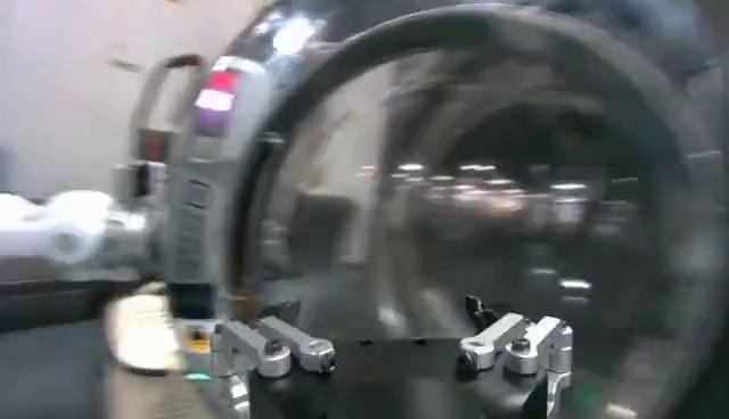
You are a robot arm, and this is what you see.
The z-distance from the camera to the spot at <93, 167> is 2.8 metres.
Relative to the camera, the spot at <26, 175> sits at a depth of 2.6 metres.
Relative to the camera, the spot at <31, 331> sits at a depth of 1.0 metres.
The spot at <76, 115> and the spot at <31, 331> sit about 2.3 metres from each other.
Seen from the camera, the spot at <51, 65> lies at a depth of 2.5 metres.
